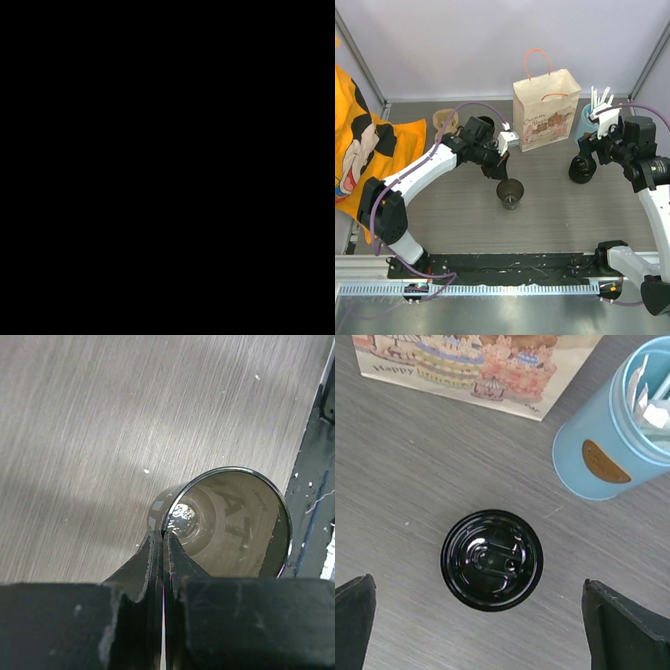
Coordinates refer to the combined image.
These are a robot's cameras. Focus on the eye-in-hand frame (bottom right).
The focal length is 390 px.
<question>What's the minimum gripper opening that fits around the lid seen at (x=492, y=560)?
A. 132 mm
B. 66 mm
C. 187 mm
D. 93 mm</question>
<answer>D</answer>
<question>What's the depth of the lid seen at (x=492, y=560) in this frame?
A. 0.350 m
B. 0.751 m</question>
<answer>A</answer>
